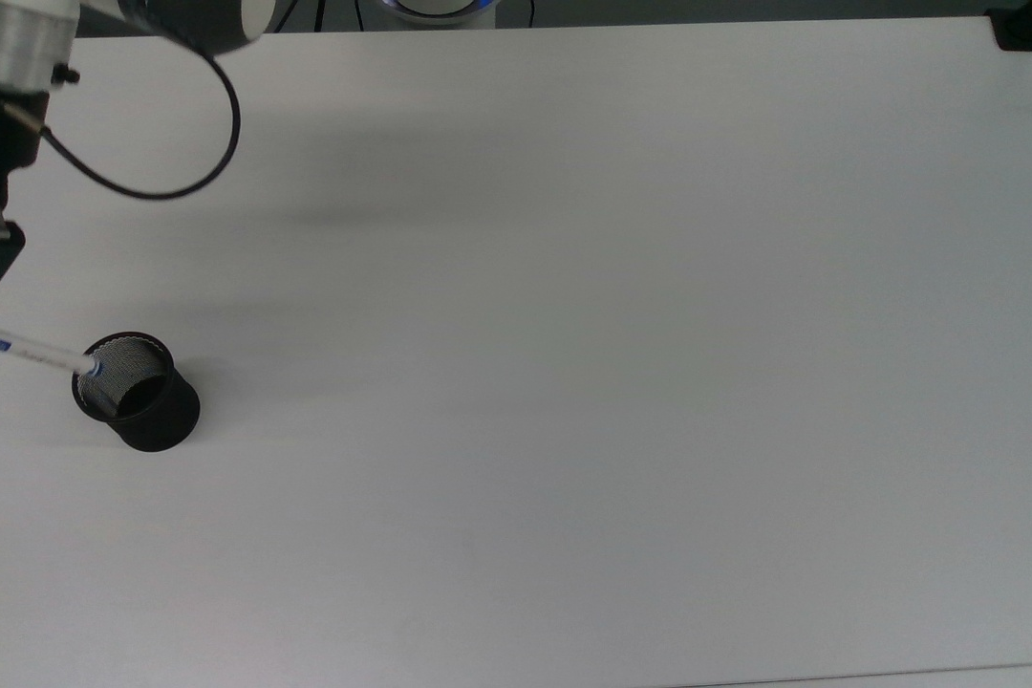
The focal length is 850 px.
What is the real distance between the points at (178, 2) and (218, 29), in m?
0.03
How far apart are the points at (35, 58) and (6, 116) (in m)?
0.04
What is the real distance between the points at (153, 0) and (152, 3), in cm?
0.3
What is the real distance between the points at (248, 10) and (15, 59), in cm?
14.8
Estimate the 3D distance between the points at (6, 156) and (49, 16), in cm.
9.1
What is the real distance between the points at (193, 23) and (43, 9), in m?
0.09
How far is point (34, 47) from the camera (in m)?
0.51
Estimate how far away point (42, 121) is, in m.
0.55
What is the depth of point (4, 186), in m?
0.54
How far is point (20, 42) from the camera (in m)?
0.50
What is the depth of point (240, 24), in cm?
58.1
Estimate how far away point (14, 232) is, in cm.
53.4
